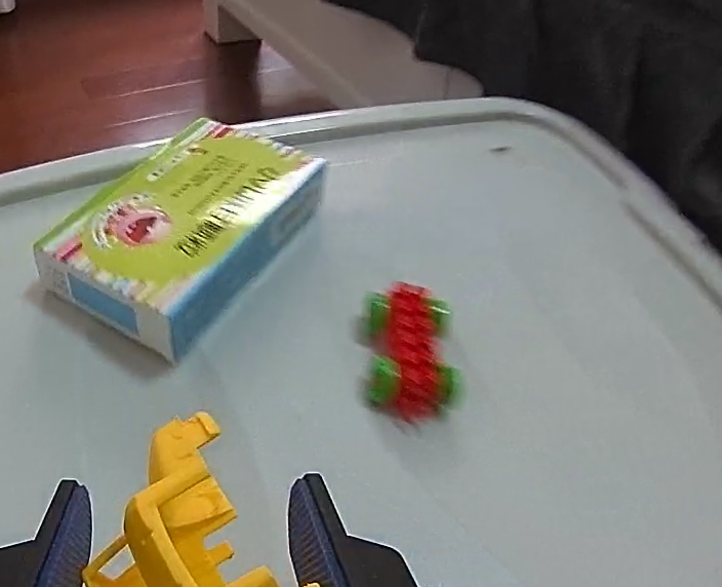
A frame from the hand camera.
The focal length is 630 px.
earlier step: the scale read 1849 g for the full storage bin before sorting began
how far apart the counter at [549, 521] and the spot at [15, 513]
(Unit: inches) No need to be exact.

8

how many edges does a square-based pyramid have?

a square-based pyramid has eight edges.

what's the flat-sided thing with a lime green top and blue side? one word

box

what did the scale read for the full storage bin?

1849 g

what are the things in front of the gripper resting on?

they're on a pale, smooth tabletop with a raised rim and rounded corner.

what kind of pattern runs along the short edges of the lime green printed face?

there are colorful stripes along those edges.

